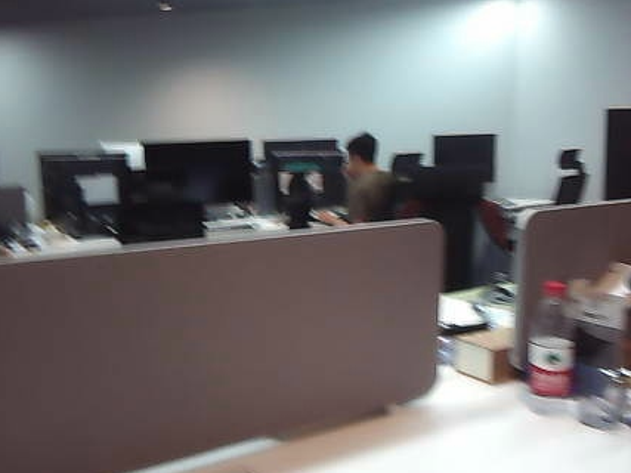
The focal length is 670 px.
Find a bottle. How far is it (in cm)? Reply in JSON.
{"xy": [551, 328], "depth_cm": 117.9}
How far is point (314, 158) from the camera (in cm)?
448.8
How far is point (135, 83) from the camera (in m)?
5.66
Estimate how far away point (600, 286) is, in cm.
137.2
